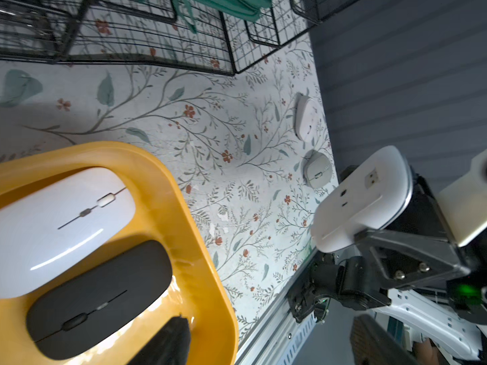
Judging by the image, how wide do you think the black mouse near (100, 297) is in centimeters? Don't use digits.

five centimetres

Calculate the distance from the white mouse near (41, 227) to the black mouse near (100, 297). Report lengths in centimeters. Don't use digits.

seven centimetres

The white mouse near (41, 227) is how far from the camera in centimeters? Don't use digits.

sixteen centimetres

Along the viewing direction, how far away is the black mouse near (100, 297) in centimeters? Don't use digits.

eighteen centimetres

